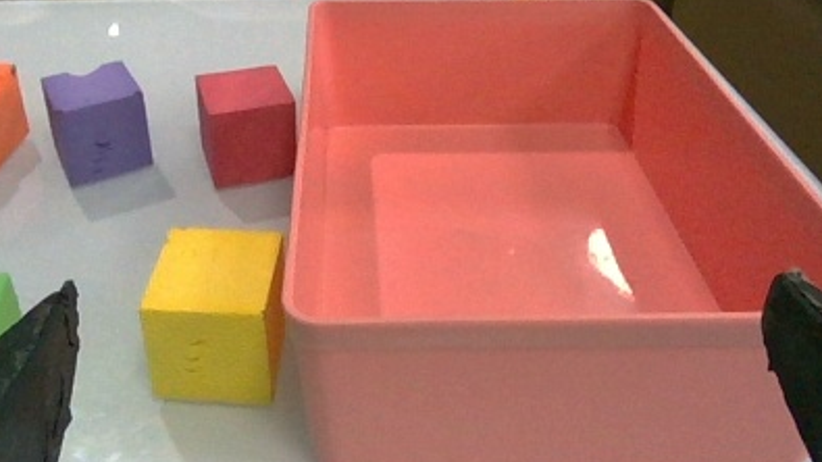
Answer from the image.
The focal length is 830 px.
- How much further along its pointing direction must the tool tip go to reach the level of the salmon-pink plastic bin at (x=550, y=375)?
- 159mm.
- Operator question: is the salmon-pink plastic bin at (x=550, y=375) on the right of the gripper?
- Yes.
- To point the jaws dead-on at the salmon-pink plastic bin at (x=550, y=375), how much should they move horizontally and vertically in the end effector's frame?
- Right by 84mm and down by 186mm.
